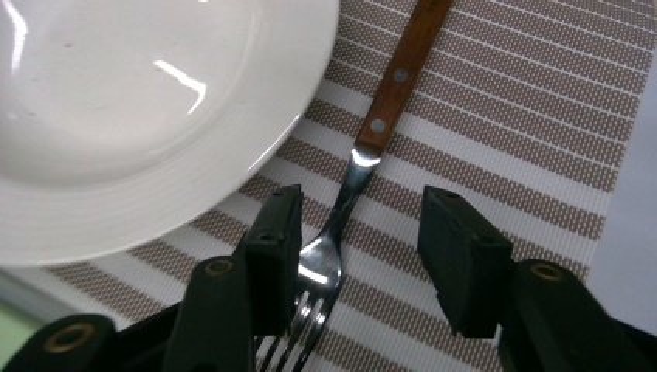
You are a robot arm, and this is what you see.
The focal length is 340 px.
Can you tell if the surface at <354, 67> is more than 300 millimetres away from the camera? Answer yes or no.
no
Can you tell if the surface at <175, 126> is more than 70 millimetres away from the camera? Answer yes or no.
yes
Can you tell if the surface at <380, 51> is more than 120 millimetres away from the camera? Answer yes or no.
yes
Can you tell if the surface at <103, 241> is more than 52 millimetres away from the camera? Answer yes or no.
yes
Can you tell if the surface at <73, 166> is more than 300 millimetres away from the camera? Answer yes or no.
no
